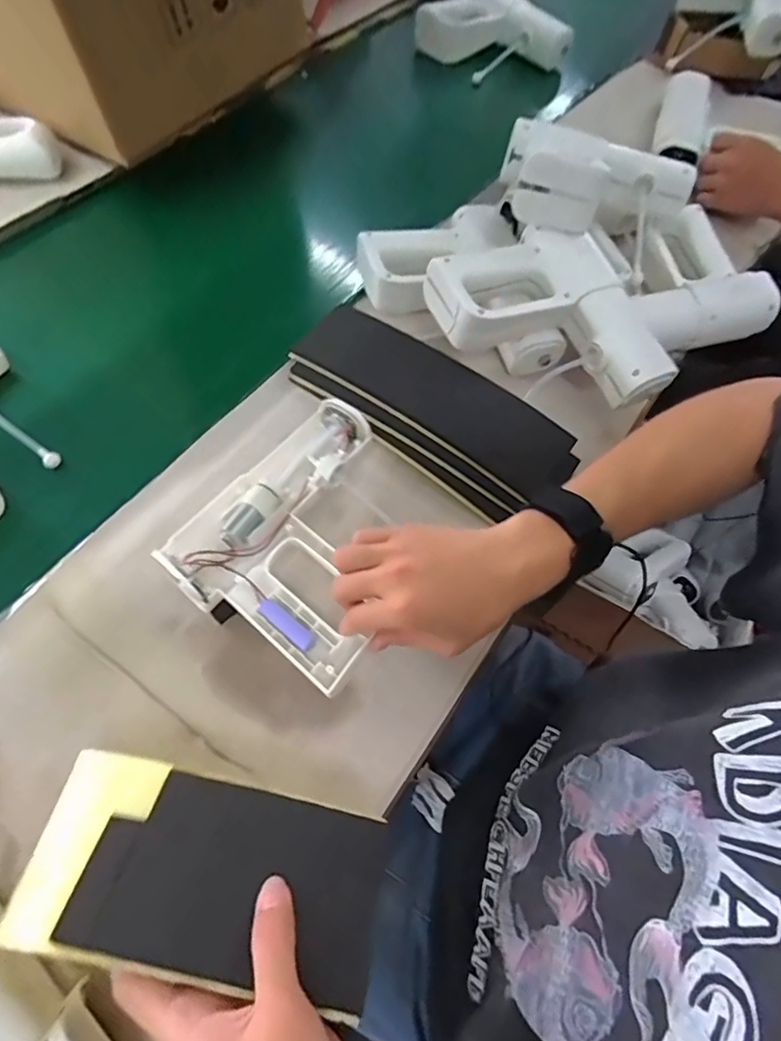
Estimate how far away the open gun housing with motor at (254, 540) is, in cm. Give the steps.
Endpoints: (178, 588), (366, 419)
True size: about 20.9 cm
Apparent size = sqrt((366 - 178)^2 + (588 - 419)^2) = 253 px
Focal length: about 540 px
Depth = focal length * true size / apparent size = 540 * 20.9 / 253 = 44.6 cm
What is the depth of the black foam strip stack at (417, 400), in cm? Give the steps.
Endpoints: (316, 325), (544, 487)
True size: about 28.9 cm
Apparent size = sqrt((544 - 316)^2 + (487 - 325)^2) = 280 px
Depth = focal length * true size / apparent size = 540 * 28.9 / 280 = 55.7 cm
